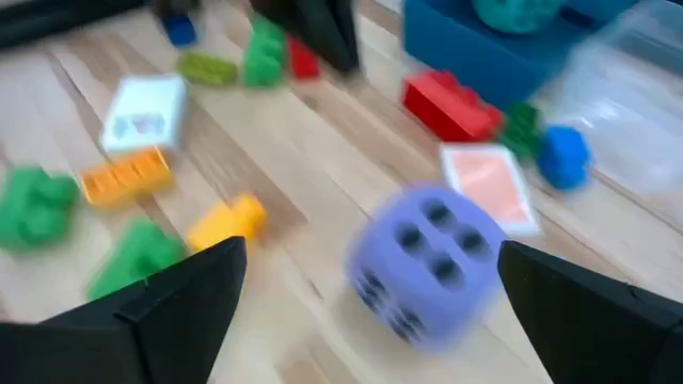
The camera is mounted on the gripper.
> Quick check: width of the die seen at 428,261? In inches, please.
4
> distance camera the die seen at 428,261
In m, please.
0.20
